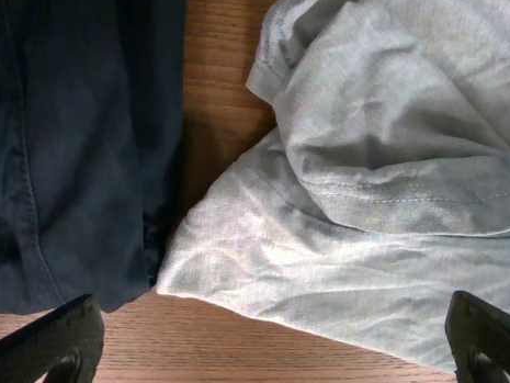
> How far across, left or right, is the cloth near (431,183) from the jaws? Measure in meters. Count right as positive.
+0.067
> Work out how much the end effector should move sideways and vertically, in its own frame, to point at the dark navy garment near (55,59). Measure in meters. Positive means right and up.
[-0.078, +0.057]
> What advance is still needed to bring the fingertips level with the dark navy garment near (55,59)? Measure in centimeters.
6.2
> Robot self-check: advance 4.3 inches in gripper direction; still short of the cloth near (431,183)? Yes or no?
No.
